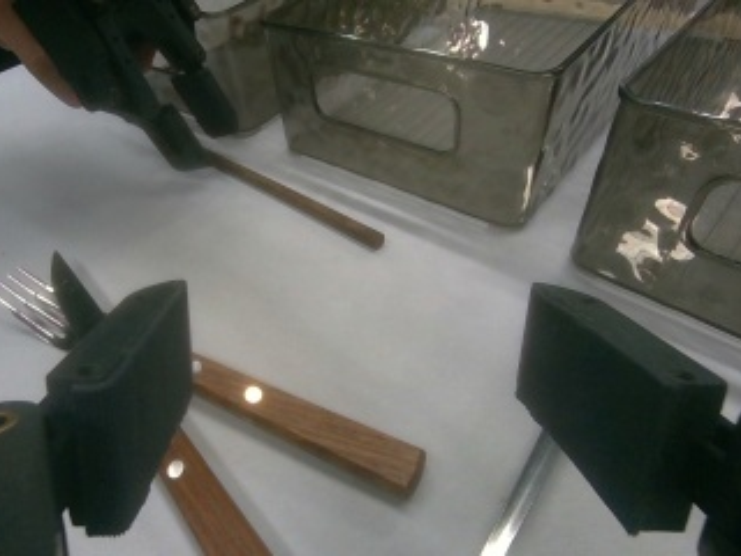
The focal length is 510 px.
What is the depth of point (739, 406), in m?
0.164
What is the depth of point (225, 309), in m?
0.226
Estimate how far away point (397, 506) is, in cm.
15.8
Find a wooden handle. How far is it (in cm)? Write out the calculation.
Location: (373, 455)
Edges: (296, 442), (312, 404)
Apparent size = √((312 - 296)² + (442 - 404)²) = 41 px
True size ≈ 1.4 cm
Distance from the camera = focal length · true size / apparent size = 510 · 1.4 / 41 = 17.4 cm
